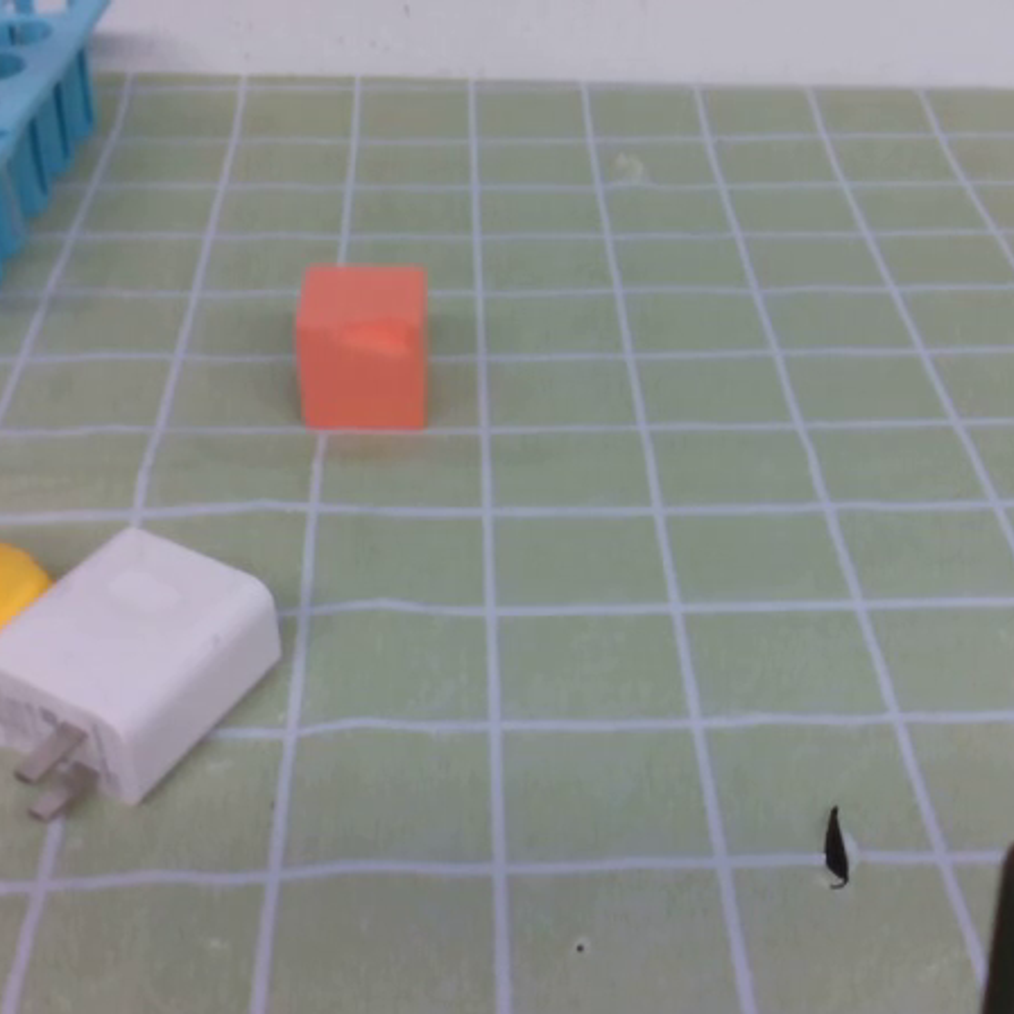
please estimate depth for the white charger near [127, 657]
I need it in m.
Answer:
about 0.31 metres
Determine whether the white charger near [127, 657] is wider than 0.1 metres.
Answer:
no
